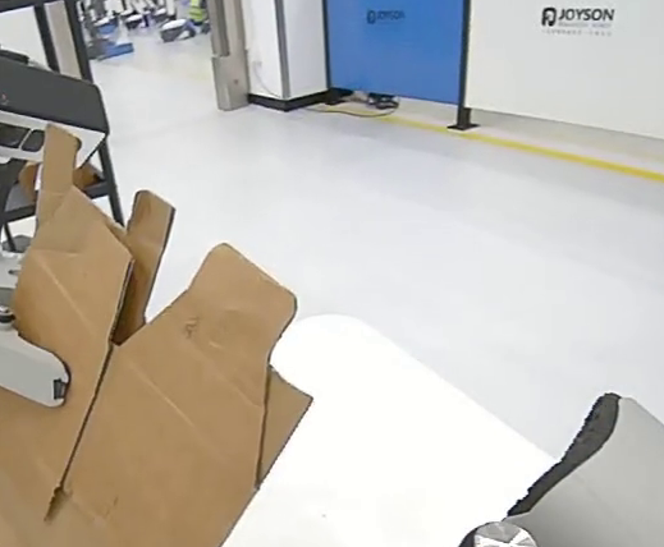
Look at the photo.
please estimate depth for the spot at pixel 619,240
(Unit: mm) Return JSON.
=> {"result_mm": 2432}
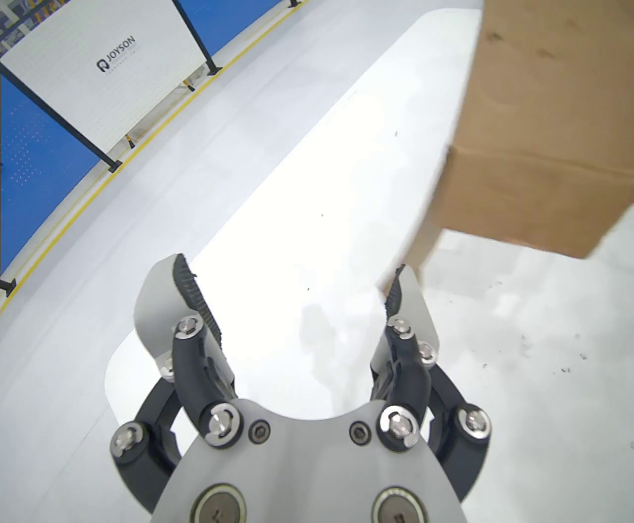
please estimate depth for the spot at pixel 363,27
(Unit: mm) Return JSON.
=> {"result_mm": 1942}
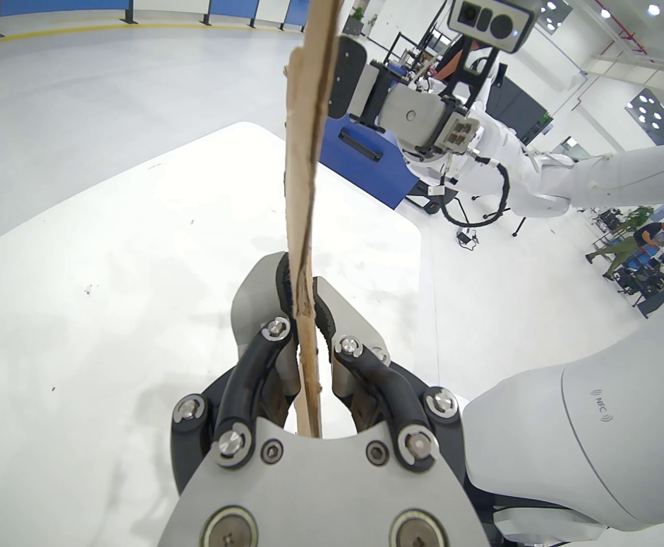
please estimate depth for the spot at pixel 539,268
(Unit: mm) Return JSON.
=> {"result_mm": 3072}
